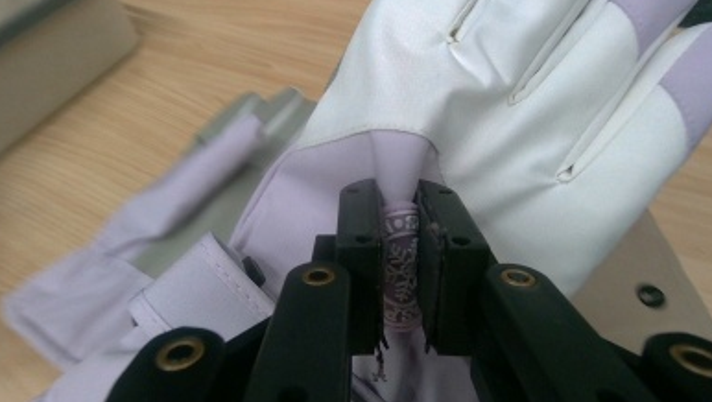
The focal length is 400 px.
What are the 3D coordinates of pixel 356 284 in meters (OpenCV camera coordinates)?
(0.000, 0.016, 0.077)

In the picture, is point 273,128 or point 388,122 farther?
point 273,128

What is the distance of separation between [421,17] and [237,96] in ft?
0.974

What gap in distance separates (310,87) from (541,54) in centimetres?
28.3

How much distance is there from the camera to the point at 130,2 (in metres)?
0.494

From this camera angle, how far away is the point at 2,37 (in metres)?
0.320

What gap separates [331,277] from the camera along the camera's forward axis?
0.235 ft

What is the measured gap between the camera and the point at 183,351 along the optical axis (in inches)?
2.21

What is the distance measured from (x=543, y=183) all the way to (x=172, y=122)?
33.9 centimetres

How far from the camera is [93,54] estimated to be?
392 millimetres

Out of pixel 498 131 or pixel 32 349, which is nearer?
pixel 498 131

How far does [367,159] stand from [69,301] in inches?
9.24

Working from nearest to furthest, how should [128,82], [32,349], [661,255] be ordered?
[661,255] → [32,349] → [128,82]

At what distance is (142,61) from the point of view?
0.421 meters

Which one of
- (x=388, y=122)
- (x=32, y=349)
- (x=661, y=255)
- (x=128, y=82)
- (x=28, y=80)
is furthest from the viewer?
(x=128, y=82)

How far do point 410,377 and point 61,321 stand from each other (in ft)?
0.785

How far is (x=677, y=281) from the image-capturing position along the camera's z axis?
227mm

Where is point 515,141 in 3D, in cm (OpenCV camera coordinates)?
(4.6, -1.7, 11.4)

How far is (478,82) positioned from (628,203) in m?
0.056

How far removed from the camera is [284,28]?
1.412ft

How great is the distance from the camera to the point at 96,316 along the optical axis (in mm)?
233

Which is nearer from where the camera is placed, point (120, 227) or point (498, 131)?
point (498, 131)

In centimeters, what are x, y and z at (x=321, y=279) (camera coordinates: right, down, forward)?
(-0.6, 1.4, 7.3)
